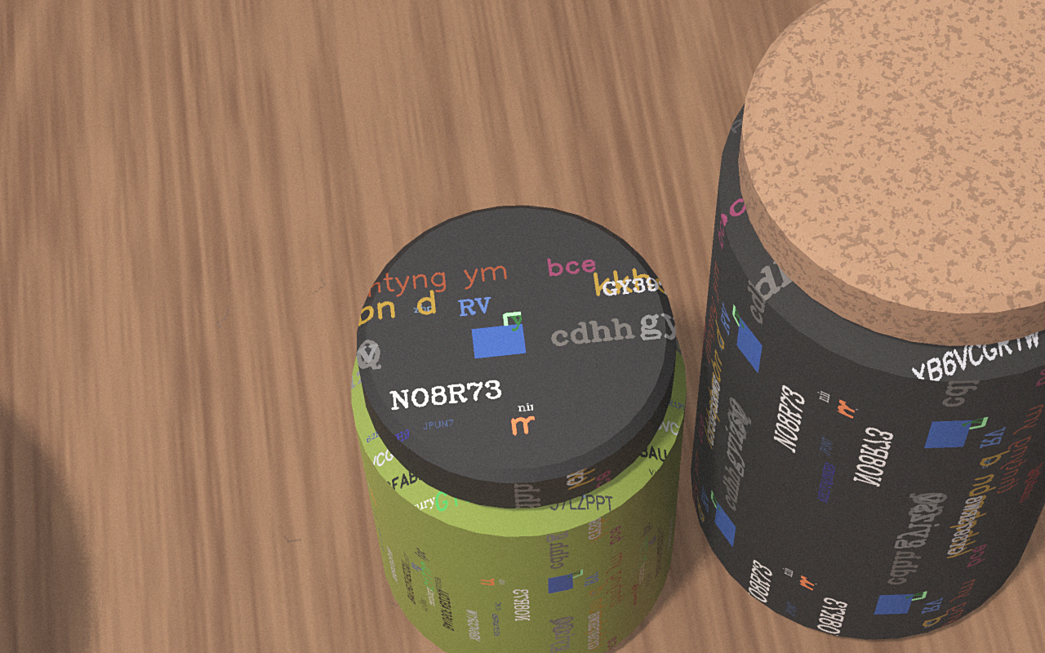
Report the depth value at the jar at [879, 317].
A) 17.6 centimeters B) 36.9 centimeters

B

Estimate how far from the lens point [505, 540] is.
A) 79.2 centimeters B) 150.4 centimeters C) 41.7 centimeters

C

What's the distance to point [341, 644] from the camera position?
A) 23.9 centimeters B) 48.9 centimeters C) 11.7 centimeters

B

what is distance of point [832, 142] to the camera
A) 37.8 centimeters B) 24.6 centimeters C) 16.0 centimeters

A

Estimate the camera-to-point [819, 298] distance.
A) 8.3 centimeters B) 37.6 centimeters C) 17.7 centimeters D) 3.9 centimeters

B

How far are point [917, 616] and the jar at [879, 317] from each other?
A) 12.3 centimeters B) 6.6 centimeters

A

